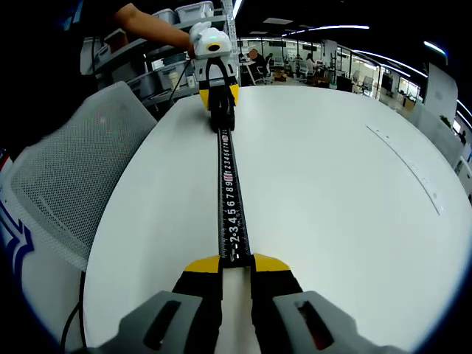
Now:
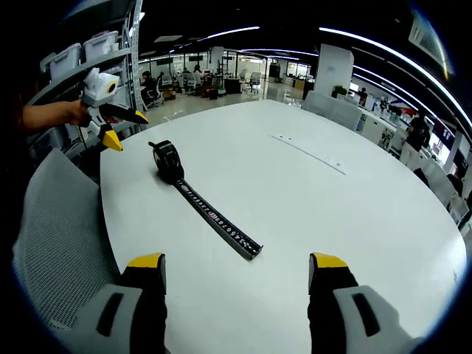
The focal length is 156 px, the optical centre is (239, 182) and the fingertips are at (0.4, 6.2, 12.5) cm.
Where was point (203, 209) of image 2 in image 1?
[223, 166]
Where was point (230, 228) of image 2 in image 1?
[235, 202]
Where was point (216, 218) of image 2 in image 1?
[228, 182]
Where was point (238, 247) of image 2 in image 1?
[222, 234]
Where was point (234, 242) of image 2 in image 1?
[222, 223]
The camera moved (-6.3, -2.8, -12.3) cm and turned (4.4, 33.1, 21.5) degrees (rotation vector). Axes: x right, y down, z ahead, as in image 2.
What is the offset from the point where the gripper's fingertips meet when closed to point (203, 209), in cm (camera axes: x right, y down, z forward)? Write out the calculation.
In image 1: (223, 166)
Lens distortion: small
Corrected for the turn = (223, 166) rotated by (-4.4, -33.1, -21.5) degrees = (111, 205)
Disparity in x = 111 - 203 = -92 px
Pixels from centre = 111 - 239 = -128 px
Depth = (focal length * move right - pixels from centre * move ahead) / disparity = (156 * (-6.3) - (-128) * (-12.3)) / (-92) = (-982.8 - 1574.4) / (-92) = -2557.2 / (-92) = 27.8 cm
Right of the camera: about -6.4 cm
Down from the camera: about 5.1 cm
From the fingertips = (right, down, depth) - fingertips = (-6.4, 5.1, 27.8) - (0.4, 6.2, 12.5) = (-6.8, -1.1, 15.3) cm
Between the fingers? no
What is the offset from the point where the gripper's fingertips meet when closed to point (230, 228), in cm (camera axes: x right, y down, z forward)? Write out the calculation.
In image 1: (235, 202)
Lens distortion: small
Corrected for the turn = (235, 202) rotated by (-4.4, -33.1, -21.5) degrees = (146, 239)
Disparity in x = 146 - 230 = -84 px
Pixels from centre = 146 - 239 = -93 px
Depth = (focal length * move right - pixels from centre * move ahead) / disparity = (156 * (-6.3) - (-93) * (-12.3)) / (-84) = (-982.8 - 1143.9) / (-84) = -2126.7 / (-84) = 25.3 cm
Right of the camera: about -1.4 cm
Down from the camera: about 7.7 cm
From the fingertips = (right, down, depth) - fingertips = (-1.4, 7.7, 25.3) - (0.4, 6.2, 12.5) = (-1.8, 1.5, 12.8) cm
Between the fingers? no
